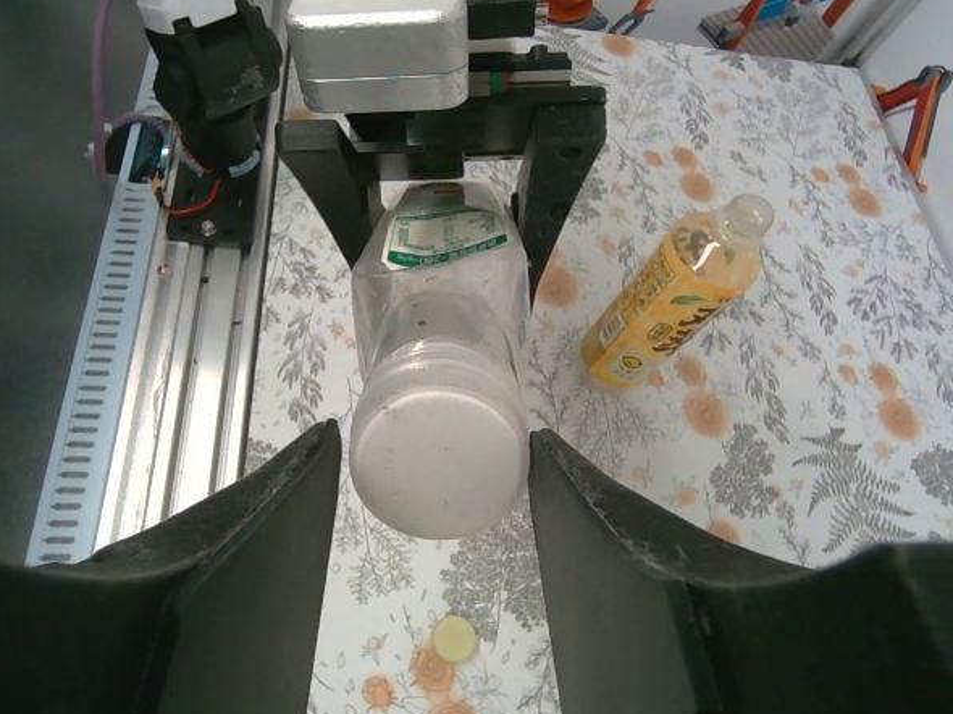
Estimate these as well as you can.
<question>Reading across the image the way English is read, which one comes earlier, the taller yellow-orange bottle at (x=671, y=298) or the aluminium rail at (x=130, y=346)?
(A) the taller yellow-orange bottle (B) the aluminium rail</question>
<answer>B</answer>
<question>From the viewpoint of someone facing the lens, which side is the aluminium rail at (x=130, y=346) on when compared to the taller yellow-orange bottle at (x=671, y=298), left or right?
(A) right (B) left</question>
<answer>A</answer>
